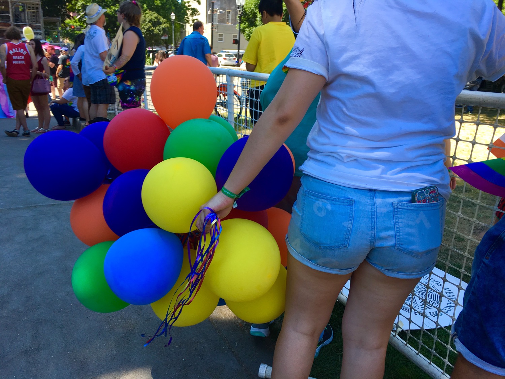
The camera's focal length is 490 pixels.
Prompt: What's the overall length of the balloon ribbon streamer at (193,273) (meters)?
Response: It's 0.36 m long.

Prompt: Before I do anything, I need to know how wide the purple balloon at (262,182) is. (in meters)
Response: It's about 0.21 m across.

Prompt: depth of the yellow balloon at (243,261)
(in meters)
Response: About 1.28 m from the camera.

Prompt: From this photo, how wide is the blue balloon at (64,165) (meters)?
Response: About 0.25 m, judging by the image.

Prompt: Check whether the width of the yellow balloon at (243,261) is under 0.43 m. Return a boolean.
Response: True

